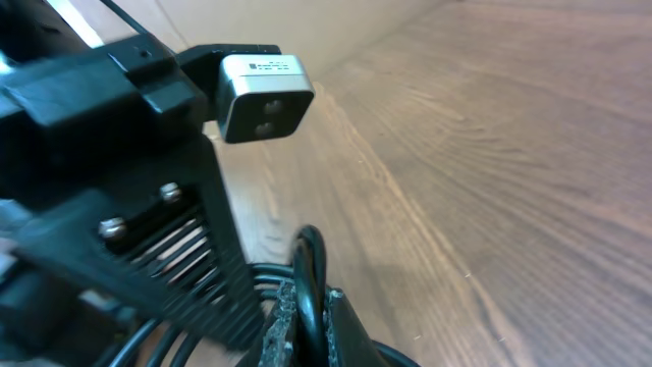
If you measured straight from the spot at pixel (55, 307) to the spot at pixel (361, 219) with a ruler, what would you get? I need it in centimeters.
Best guess: 31.6 centimeters.
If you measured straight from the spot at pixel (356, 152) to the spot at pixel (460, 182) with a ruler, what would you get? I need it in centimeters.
Best guess: 17.9 centimeters.
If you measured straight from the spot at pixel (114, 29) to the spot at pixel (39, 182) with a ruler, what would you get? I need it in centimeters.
Best guess: 76.1 centimeters.
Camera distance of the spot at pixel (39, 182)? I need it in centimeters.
I'd estimate 9.9 centimeters.
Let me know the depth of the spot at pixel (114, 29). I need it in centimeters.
The spot at pixel (114, 29) sits about 69.1 centimeters away.
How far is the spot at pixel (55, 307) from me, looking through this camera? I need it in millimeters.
It's 314 millimeters away.
